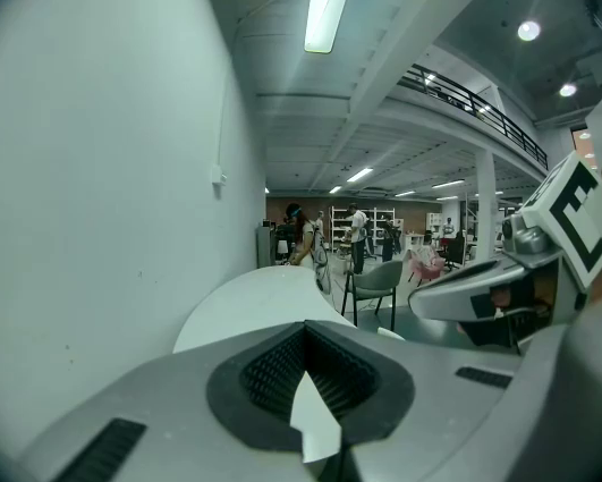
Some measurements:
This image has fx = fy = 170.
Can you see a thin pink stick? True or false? false
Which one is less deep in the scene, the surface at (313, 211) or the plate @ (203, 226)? I can't tell, because I don't see any plate.
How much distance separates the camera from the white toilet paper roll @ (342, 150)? I can't tell, because I don't see any white toilet paper roll.
